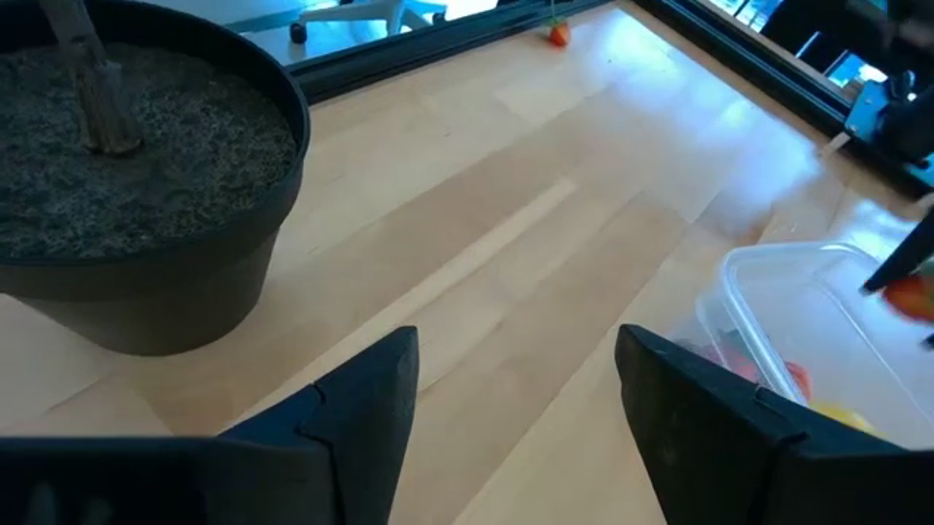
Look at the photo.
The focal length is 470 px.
Operator: How much lateral travel brings the tool tip in line with the black pot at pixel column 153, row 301?
Robot: Left: 11.4 cm.
